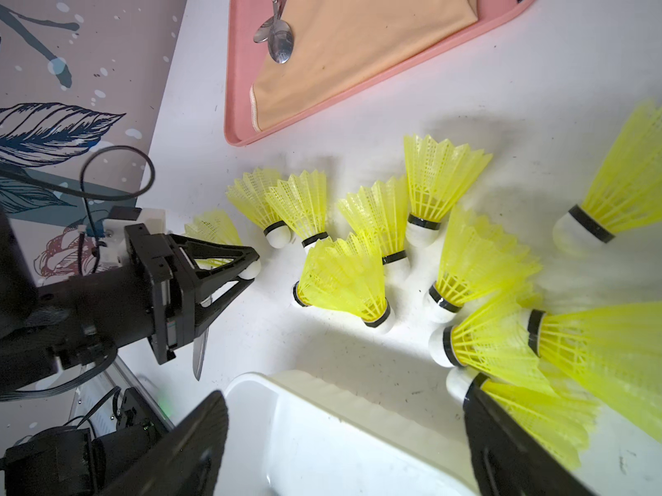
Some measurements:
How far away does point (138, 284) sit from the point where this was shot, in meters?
0.202 meters, roughly.
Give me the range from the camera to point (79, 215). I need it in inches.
I'd estimate 21.8 inches.
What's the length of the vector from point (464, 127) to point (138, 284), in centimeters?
~27.3 centimeters
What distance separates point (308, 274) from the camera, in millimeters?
236 millimeters, roughly.
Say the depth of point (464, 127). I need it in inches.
I'd say 8.8 inches.
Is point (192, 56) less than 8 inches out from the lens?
No
